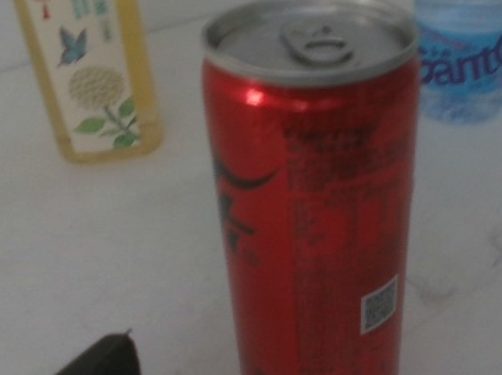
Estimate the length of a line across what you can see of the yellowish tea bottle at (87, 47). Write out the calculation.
True size ≈ 5.7 cm
Endpoints: (32, 59), (143, 36)
Size in pixels = sqrt((143 - 32)^2 + (59 - 36)^2) = 113 px
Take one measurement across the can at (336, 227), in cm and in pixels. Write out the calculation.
True size ≈ 5.0 cm
Endpoints: (223, 227), (406, 227)
Size in pixels = 406 - 223 = 183 px
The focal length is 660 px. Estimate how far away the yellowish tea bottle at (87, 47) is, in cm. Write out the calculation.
Distance from the camera = focal length * true size / size in pixels = 660 * 5.7 / 113 = 33.3 cm
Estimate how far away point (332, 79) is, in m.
0.145
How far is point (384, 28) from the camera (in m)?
0.201
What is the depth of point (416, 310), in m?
0.288
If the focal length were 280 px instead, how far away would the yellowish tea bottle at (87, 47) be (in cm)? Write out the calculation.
Distance from the camera = focal length * true size / size in pixels = 280 * 5.7 / 113 = 14.1 cm
